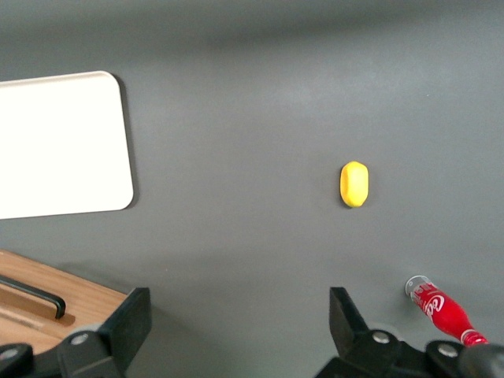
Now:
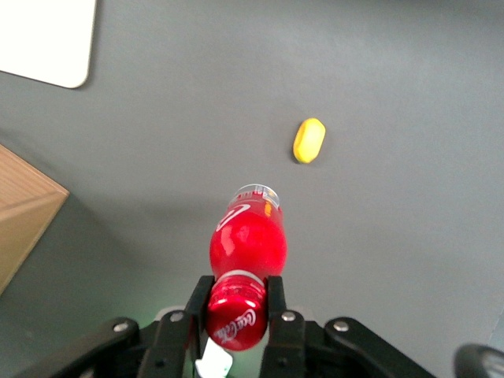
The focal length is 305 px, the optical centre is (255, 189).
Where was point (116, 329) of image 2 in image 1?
on the gripper
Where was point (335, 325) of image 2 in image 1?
on the gripper
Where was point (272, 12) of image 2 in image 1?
[279, 80]
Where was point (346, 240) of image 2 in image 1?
[428, 269]
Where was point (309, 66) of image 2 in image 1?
[329, 115]
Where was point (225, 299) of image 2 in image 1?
out of view
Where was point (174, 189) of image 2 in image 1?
[239, 270]
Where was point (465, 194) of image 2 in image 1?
out of view
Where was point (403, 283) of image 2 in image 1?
out of view
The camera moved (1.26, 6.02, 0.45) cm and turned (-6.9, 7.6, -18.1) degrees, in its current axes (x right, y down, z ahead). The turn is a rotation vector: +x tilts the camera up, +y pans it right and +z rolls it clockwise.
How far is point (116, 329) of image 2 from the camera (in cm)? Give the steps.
Match in image 1: it moves with the camera, so can't triangulate
Depth by eye ≈ 10.1 cm
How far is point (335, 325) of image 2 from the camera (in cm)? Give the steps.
Match in image 1: it moves with the camera, so can't triangulate
Depth by eye ≈ 10.1 cm
